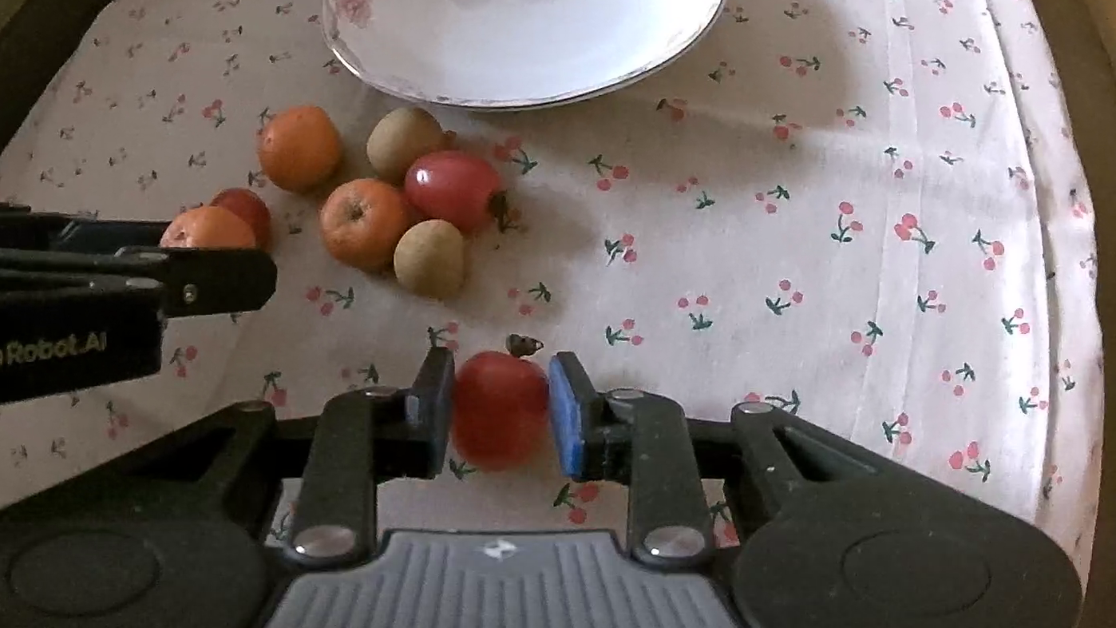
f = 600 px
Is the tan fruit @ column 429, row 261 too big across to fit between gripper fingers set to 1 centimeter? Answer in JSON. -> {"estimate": true}
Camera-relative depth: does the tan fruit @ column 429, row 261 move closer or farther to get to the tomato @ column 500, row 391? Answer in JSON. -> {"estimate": "closer"}
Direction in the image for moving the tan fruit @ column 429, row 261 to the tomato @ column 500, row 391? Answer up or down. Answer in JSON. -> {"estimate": "down"}
